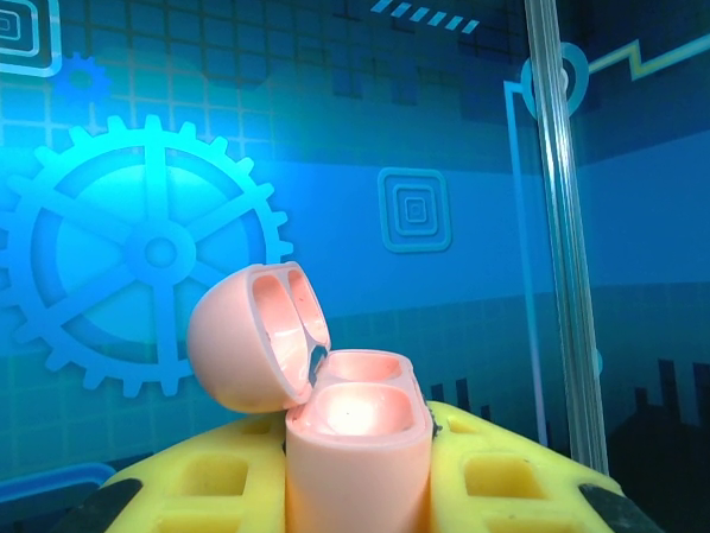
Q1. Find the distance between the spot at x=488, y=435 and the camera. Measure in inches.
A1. 3.1 inches

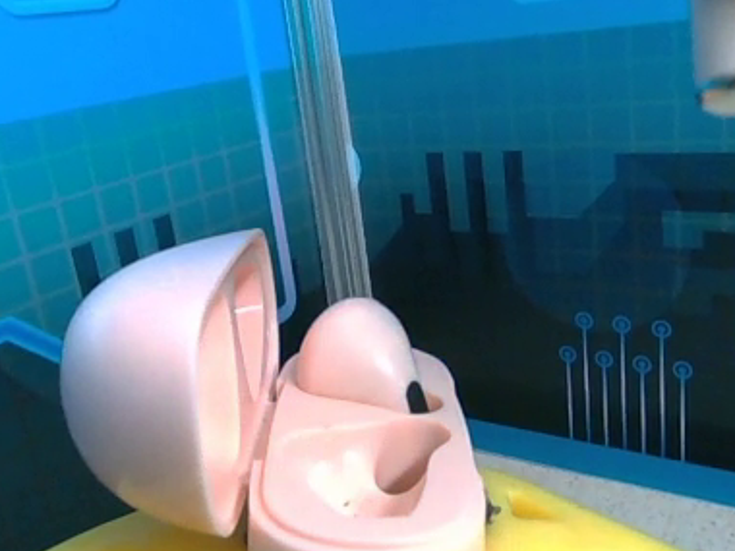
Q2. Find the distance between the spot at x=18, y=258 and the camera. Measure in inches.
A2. 22.2 inches

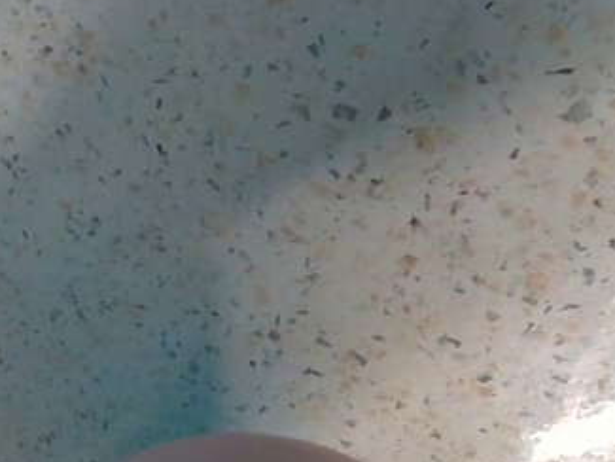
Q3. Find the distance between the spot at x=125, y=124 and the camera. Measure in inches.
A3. 6.5 inches

